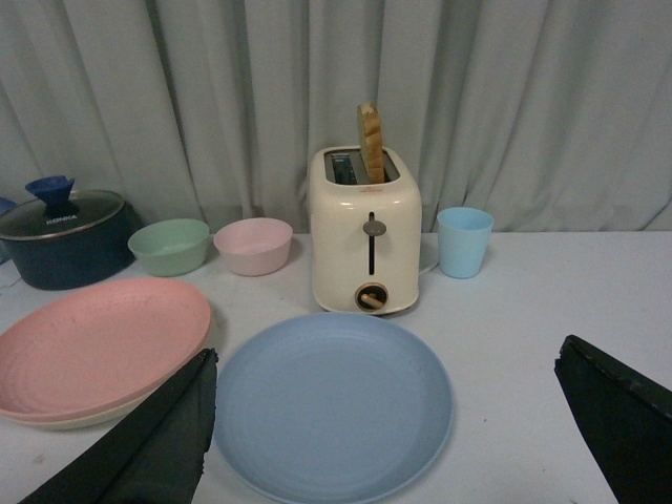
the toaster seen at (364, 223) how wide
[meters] Roughly 0.127 meters.
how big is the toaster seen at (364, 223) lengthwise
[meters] Roughly 0.184 meters.
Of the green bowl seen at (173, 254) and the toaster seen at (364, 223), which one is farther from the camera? The green bowl.
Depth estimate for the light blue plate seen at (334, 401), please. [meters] Roughly 0.408 meters.
